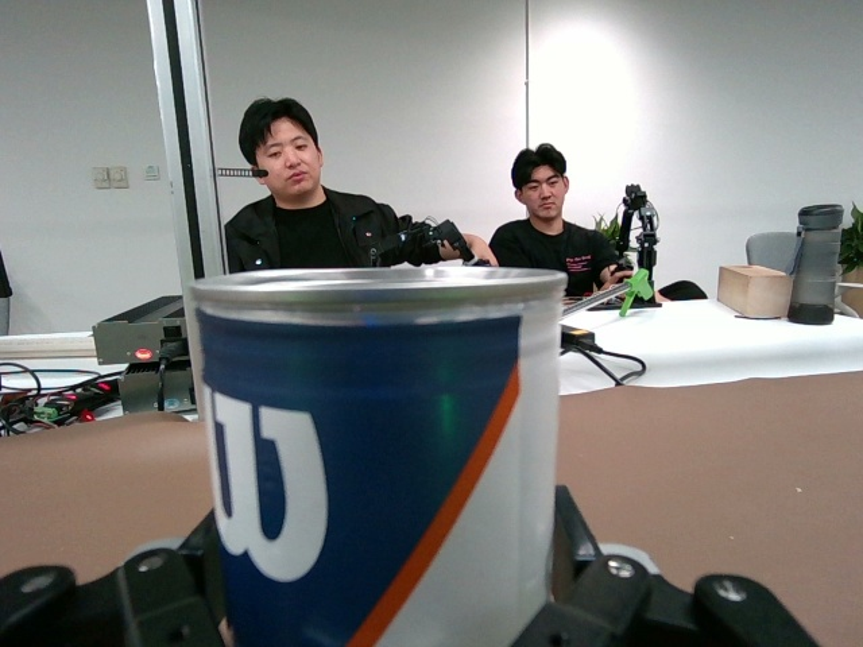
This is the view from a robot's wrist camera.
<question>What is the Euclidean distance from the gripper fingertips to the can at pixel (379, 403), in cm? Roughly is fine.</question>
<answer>9</answer>
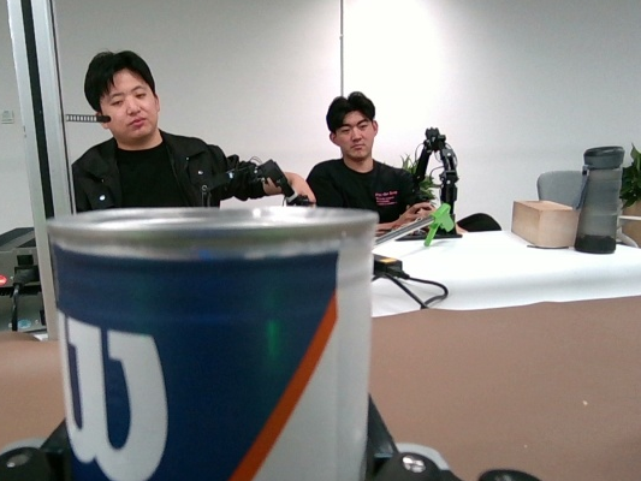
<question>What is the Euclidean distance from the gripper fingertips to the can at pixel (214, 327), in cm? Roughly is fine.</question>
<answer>9</answer>
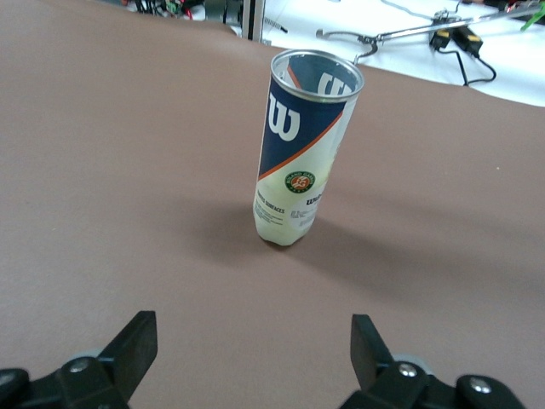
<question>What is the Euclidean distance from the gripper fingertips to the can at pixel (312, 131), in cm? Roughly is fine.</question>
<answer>16</answer>
